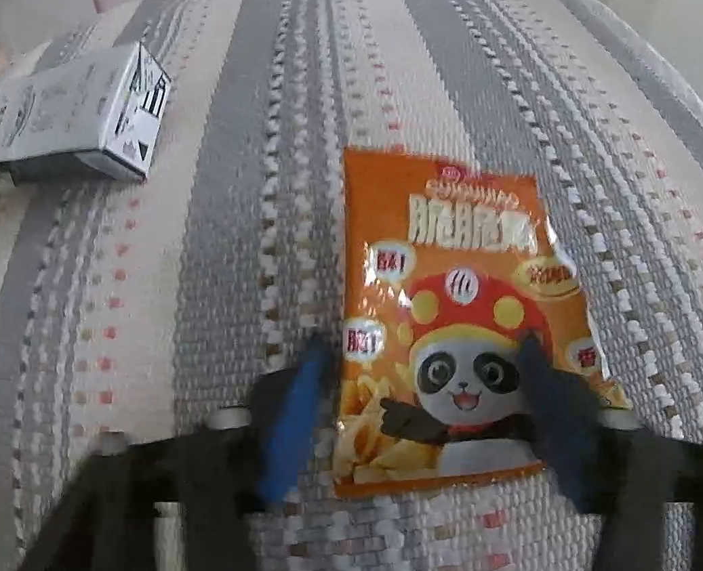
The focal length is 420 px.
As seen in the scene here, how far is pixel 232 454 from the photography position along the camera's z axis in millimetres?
76

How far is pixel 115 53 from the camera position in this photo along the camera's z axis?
0.501ft

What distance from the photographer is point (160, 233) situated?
165mm

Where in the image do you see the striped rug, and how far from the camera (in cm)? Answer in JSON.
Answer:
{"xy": [225, 232], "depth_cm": 16.0}

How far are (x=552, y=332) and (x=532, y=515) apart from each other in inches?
2.21

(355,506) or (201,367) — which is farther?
(201,367)

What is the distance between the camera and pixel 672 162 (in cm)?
15.4

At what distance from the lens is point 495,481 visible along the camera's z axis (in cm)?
10.4

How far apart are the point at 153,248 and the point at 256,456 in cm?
11.6

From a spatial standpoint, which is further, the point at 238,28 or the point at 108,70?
the point at 238,28

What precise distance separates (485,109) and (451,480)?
16.2cm

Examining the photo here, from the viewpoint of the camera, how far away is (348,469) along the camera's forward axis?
10.5cm

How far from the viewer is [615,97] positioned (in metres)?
0.179

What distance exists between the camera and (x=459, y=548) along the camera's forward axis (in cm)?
9.7

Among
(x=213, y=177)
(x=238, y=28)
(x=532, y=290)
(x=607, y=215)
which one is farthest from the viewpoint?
(x=238, y=28)

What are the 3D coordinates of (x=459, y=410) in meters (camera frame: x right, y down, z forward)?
(0.028, 0.034, 0.107)

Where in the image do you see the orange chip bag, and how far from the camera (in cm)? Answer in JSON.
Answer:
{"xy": [462, 300], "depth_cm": 12.1}

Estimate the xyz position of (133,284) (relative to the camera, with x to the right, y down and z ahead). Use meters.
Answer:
(-0.090, 0.002, 0.155)

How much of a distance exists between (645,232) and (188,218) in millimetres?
191
